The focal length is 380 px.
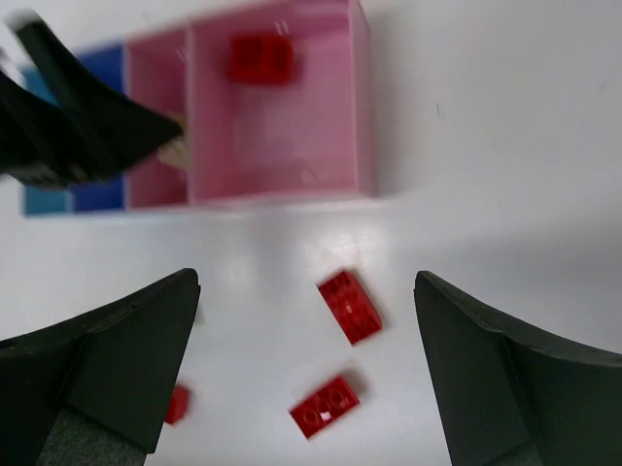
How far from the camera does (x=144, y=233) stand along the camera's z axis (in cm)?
44.9

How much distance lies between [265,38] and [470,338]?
1.100ft

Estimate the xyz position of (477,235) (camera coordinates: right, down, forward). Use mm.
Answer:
(135, 4, 324)

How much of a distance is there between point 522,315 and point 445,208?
0.108 metres

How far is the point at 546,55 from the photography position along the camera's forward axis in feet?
1.020

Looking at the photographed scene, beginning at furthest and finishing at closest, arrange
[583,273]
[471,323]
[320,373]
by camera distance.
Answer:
[320,373] > [583,273] > [471,323]

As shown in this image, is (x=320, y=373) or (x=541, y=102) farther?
(x=320, y=373)

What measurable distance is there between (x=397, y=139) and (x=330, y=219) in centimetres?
9.7

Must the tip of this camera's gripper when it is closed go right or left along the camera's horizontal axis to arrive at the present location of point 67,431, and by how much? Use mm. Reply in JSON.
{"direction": "left", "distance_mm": 44}

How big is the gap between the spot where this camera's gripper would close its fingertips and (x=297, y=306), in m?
0.237

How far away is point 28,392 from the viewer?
6.4 centimetres

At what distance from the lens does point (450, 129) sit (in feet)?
1.100

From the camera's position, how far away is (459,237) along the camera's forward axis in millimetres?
329

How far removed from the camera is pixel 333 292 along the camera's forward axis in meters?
0.349

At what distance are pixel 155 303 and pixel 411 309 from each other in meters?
0.268

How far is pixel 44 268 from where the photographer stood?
1.660 feet

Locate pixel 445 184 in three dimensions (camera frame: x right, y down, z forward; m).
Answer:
(0.111, -0.040, 0.335)

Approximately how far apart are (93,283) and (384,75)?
42.1 centimetres

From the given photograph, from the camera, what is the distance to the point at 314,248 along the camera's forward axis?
1.230 feet

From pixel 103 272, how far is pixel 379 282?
0.343 meters

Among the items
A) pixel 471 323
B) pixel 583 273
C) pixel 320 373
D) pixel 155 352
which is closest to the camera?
pixel 471 323

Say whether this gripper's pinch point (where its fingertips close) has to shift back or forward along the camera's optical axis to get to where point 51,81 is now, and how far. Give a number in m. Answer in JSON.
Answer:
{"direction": "forward", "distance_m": 0.081}

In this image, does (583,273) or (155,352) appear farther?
(583,273)

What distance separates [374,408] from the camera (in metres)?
0.349

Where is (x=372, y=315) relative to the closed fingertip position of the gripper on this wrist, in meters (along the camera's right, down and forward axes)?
(0.052, 0.055, 0.186)

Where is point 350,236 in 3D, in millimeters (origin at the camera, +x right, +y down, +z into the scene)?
(29, 6, 363)

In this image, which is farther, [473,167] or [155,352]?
[473,167]
